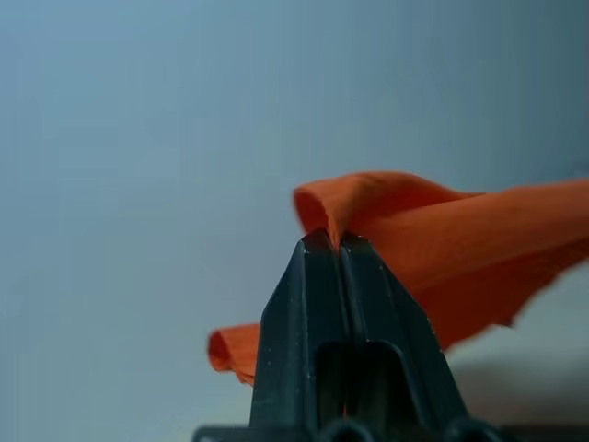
**Tell me the distance from the viewpoint to the surface at x=482, y=202. Round it.**
Approximately 5 inches.

**Depth-wise, which is further back, the surface at x=365, y=408 or the surface at x=553, y=113?**
The surface at x=553, y=113.

**Would you say the surface at x=341, y=413 lies more than 1 inch from where the camera is?**
Yep.

**Give me the depth of the surface at x=321, y=193. Round it.**
Approximately 4 inches.

**the depth at the surface at x=423, y=209? Round it.**
Approximately 4 inches.

**How far from the camera would you say the surface at x=441, y=399 is? Round it.**
Approximately 2 inches.

**How much distance lies between the surface at x=341, y=413 and the surface at x=482, y=202, point to point? Round it.**
Approximately 3 inches.

